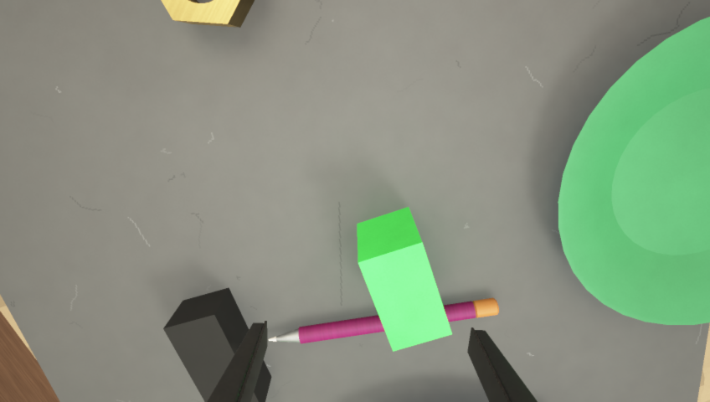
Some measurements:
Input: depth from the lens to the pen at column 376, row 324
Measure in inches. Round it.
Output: 9 inches from the camera.
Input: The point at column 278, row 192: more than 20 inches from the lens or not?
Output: no
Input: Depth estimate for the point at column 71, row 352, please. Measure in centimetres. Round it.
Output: It's about 24 centimetres away.
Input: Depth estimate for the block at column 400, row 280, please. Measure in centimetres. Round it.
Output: Its depth is about 18 centimetres.
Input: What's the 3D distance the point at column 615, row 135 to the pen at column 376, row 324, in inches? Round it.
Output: Roughly 6 inches.
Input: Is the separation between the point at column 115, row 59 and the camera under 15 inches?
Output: yes
